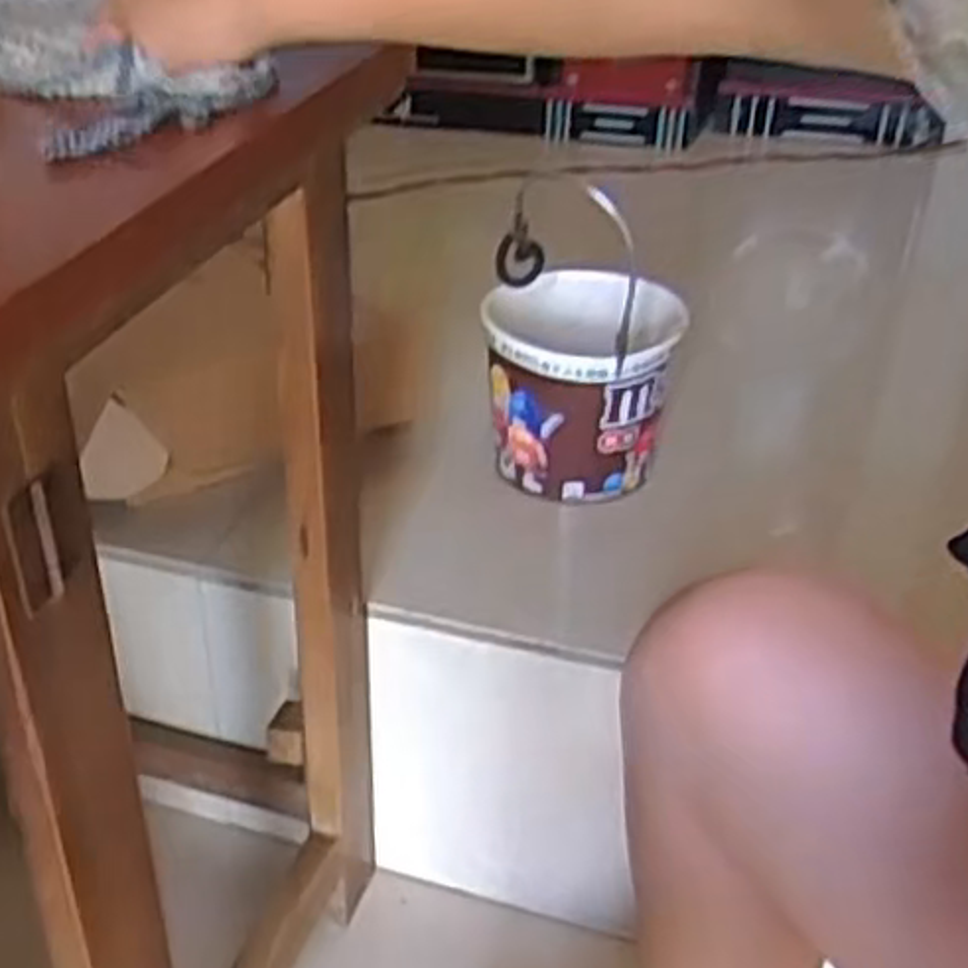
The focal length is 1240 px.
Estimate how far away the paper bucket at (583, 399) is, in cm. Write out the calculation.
Endpoints: (583, 268), (583, 503)
Physical size: about 17.4 cm
Size in the image = 503 - 268 = 235 px
Depth = focal length * physical size / size in the image = 1240 * 17.4 / 235 = 91.8 cm
